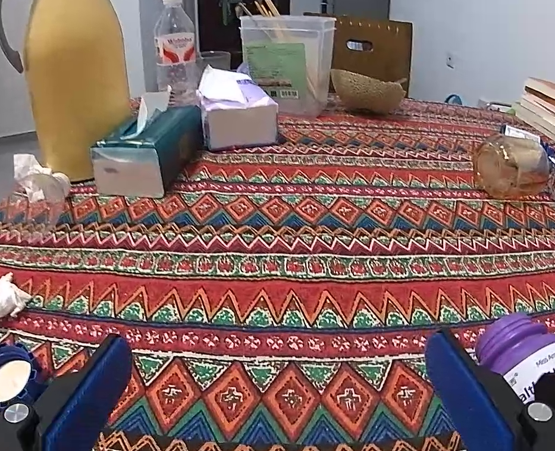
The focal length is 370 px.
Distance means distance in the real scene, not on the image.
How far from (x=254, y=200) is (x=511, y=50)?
1548 millimetres

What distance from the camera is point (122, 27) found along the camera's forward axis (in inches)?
88.78

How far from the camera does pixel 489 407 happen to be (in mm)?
69

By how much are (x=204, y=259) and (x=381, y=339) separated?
15.6cm

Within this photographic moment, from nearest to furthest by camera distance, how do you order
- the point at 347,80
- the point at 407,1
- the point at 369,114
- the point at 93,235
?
the point at 93,235 < the point at 347,80 < the point at 369,114 < the point at 407,1

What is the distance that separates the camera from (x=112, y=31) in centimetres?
37.2

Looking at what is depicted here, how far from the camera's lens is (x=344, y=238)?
0.327 metres

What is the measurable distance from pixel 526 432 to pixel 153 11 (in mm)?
3244

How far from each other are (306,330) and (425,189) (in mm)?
256

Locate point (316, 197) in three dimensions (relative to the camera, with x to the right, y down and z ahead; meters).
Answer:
(0.042, -0.030, 0.387)

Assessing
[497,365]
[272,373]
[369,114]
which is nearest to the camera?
[497,365]

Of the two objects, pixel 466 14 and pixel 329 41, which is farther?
pixel 466 14

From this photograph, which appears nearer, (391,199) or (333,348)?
(333,348)

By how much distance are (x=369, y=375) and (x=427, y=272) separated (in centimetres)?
11.9

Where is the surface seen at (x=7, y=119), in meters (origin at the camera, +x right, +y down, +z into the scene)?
(-2.415, -0.966, 2.525)

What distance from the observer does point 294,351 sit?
0.226m

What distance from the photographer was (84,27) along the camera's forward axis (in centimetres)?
33.1

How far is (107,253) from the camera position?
0.996 ft

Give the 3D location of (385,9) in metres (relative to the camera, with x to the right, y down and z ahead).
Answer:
(0.929, -1.858, 2.660)

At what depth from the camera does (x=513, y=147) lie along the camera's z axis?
0.364 m

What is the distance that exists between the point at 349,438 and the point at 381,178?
31.9cm

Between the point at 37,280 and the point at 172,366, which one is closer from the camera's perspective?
the point at 172,366

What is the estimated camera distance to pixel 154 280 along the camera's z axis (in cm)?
27.9
